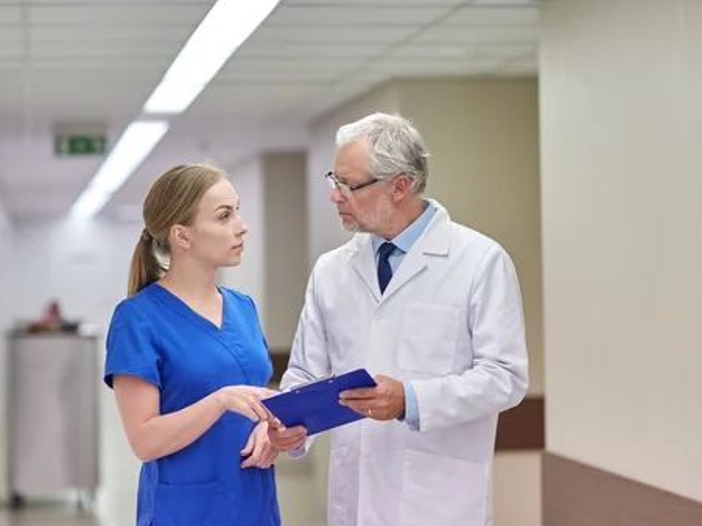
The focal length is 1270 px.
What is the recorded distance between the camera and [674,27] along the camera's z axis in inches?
174

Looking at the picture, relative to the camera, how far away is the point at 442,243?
2.91 meters

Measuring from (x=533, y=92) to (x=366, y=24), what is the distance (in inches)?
82.6

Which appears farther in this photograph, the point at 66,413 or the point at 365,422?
the point at 66,413

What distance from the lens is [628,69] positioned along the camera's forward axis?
4.81m

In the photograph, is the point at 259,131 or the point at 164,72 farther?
the point at 259,131

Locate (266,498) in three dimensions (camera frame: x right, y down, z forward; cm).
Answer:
(-19, 53, 283)

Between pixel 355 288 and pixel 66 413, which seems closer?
pixel 355 288

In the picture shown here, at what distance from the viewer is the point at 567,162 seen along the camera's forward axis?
5.43 meters

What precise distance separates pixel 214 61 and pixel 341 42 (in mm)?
885

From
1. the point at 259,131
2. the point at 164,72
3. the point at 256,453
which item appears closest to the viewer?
the point at 256,453

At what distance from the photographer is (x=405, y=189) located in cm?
293

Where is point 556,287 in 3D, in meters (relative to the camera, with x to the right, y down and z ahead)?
(0.89, 0.11, 5.56)

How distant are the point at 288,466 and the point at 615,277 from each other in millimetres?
7272

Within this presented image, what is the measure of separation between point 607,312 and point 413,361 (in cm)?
234

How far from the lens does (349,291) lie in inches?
118

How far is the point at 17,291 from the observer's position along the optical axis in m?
24.0

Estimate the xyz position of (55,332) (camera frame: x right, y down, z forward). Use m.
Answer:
(-2.33, 0.54, 9.95)

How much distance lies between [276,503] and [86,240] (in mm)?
22427

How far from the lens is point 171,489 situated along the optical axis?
274cm

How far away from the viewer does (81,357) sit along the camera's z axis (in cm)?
979

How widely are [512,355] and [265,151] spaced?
32.8 feet

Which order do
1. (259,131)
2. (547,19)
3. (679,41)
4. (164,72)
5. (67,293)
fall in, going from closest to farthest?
1. (679,41)
2. (547,19)
3. (164,72)
4. (259,131)
5. (67,293)
